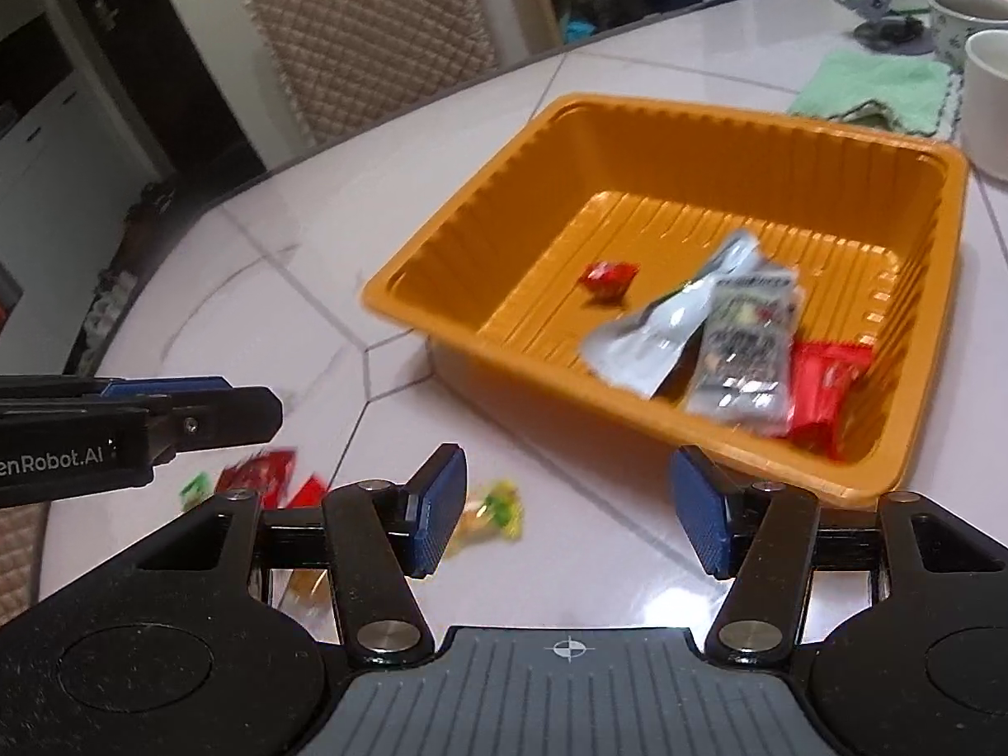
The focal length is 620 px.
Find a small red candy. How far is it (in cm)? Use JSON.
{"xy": [605, 279], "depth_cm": 34.6}
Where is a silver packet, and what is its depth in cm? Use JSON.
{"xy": [671, 329], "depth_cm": 30.6}
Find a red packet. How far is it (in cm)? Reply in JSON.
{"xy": [822, 390], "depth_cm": 24.6}
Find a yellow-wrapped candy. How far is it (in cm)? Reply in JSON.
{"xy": [490, 510], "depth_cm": 27.7}
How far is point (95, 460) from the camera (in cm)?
10.9
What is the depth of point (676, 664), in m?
0.053
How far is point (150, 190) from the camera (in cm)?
254.9
